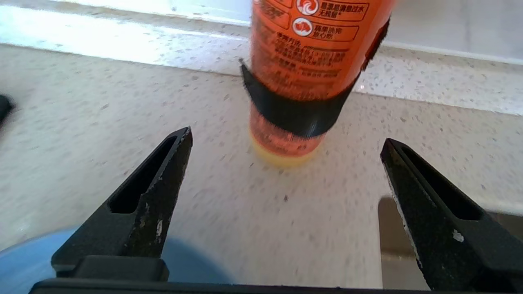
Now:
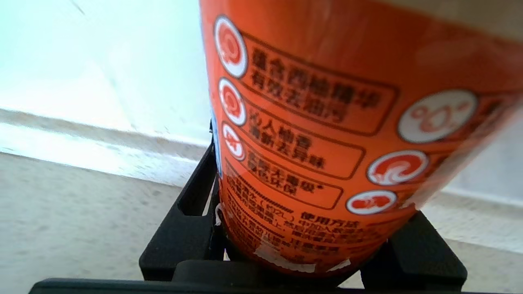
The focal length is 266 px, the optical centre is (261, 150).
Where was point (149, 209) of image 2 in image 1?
[191, 90]
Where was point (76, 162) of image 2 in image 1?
[120, 53]
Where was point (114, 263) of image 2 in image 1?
[171, 130]
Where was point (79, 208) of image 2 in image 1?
[131, 90]
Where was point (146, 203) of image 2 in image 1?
[187, 86]
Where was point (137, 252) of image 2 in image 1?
[189, 122]
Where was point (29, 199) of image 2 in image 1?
[85, 86]
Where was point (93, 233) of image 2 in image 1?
[148, 109]
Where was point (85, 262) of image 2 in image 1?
[146, 129]
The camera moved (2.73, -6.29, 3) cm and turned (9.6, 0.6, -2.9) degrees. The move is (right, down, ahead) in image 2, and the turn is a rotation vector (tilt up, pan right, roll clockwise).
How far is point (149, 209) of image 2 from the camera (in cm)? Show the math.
Same point in image 1: (191, 90)
Lens distortion: small
Without the rotation = (191, 90) rotated by (-9.6, -0.6, 2.9) degrees = (192, 132)
Parallax in y = 132 − 209 = -77 px
Pixels from centre = 132 − 150 = -18 px
Depth = (focal length × move down − pixels from centre × move ahead) ÷ parallax = (266 × (-6.29) − (-18) × 3) ÷ (-77) = (-1673.14 − (-54)) ÷ (-77) = -1619.14 ÷ (-77) = 21.0 cm
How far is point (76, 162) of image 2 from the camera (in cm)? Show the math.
Same point in image 1: (120, 53)
Lens distortion: small
Without the rotation = (120, 53) rotated by (-9.6, -0.6, 2.9) degrees = (127, 94)
Parallax in y = 94 − 162 = -68 px
Pixels from centre = 94 − 150 = -56 px
Depth = (focal length × move down − pixels from centre × move ahead) ÷ parallax = (266 × (-6.29) − (-56) × 3) ÷ (-68) = (-1673.14 − (-168)) ÷ (-68) = -1505.14 ÷ (-68) = 22.1 cm
